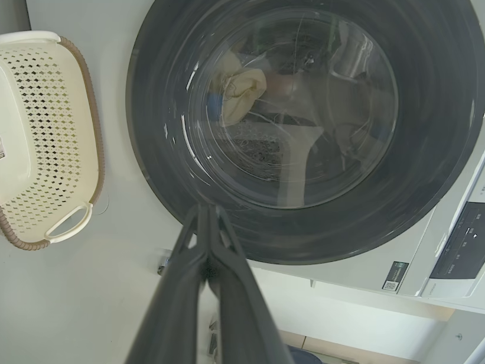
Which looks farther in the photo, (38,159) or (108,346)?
(108,346)

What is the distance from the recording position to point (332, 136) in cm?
46.7

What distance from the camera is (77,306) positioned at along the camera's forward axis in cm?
72.8

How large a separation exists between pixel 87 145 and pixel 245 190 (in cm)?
29.6

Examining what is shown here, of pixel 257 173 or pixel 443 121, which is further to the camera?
pixel 257 173

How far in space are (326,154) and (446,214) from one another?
19.6 centimetres

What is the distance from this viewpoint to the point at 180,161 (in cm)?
47.5

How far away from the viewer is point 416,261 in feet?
1.654

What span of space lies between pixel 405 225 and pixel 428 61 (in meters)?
0.224

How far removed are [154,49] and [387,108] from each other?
33.5 cm

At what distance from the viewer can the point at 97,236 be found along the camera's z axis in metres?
0.572

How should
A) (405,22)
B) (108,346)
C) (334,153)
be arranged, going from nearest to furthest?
(405,22) → (334,153) → (108,346)

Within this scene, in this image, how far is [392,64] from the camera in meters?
0.381

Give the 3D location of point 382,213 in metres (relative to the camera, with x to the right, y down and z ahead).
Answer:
(0.204, 0.046, 0.449)

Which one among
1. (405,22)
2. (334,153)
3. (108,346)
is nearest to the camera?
(405,22)

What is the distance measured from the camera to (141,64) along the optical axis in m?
0.387

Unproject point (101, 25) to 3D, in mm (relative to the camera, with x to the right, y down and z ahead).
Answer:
(-212, -238, 398)

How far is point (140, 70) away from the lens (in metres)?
0.391

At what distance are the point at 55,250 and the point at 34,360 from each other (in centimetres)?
24.4

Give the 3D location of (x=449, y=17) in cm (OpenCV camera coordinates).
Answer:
(23.3, -18.6, 33.4)

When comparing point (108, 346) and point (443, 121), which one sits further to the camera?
point (108, 346)

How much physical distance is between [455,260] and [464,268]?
2.6 centimetres

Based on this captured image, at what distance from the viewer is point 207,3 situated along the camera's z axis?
356mm
